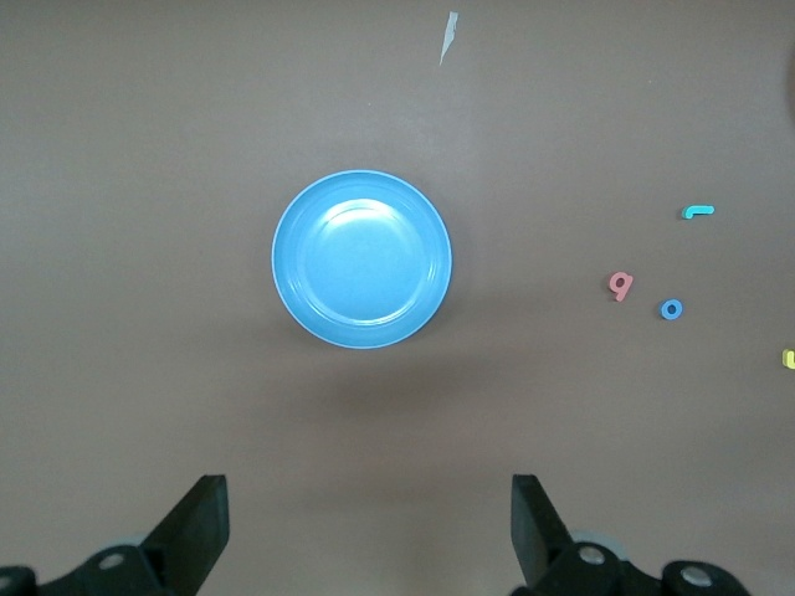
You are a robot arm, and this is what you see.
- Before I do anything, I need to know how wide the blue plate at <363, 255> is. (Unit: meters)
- 0.197 m
